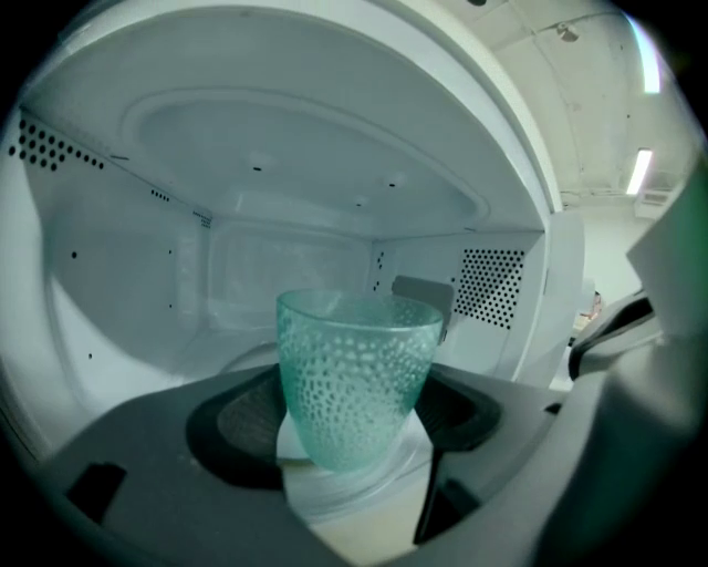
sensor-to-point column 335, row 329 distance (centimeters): 4.6
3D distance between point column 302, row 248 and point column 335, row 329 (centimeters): 26.6
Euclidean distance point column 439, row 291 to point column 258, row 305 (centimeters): 28.3
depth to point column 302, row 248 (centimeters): 28.6
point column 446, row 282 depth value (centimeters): 18.9
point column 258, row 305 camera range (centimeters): 26.5
